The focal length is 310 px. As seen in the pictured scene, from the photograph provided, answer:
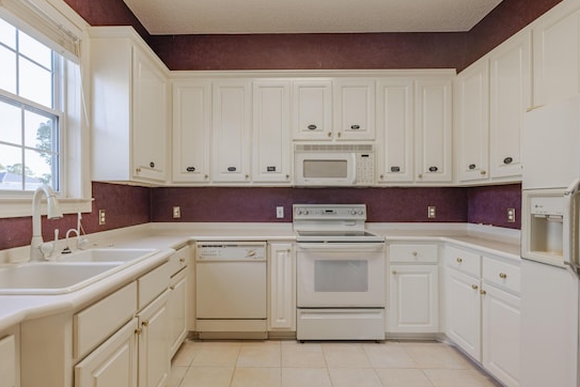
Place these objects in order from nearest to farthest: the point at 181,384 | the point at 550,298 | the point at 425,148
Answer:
the point at 550,298
the point at 181,384
the point at 425,148

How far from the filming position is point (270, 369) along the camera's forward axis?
2.20m

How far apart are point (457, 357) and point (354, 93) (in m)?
2.37

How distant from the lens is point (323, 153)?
2.91m

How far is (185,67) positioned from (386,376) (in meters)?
3.26

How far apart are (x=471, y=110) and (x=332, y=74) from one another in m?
1.23

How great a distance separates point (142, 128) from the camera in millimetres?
2332

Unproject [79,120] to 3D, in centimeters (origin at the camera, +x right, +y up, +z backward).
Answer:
(-140, 48, -203)

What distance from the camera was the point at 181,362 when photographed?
2259 mm

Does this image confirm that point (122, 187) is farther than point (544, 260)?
Yes

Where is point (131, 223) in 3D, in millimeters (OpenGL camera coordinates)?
(-1431, -277, -2740)

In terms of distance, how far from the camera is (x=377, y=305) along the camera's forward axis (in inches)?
103

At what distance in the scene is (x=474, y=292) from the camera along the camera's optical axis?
2.24 meters

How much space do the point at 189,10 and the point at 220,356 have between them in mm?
2936

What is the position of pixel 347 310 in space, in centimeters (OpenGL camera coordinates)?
(48, -99, -261)

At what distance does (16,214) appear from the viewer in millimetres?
1477

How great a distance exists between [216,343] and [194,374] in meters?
0.48

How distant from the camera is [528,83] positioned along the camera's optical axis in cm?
209

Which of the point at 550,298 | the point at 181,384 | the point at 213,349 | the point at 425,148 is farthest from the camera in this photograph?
the point at 425,148

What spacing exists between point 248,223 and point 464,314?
2029 mm

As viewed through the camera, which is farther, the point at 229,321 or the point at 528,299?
the point at 229,321

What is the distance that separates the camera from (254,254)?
2.62m

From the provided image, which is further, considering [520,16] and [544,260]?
[520,16]
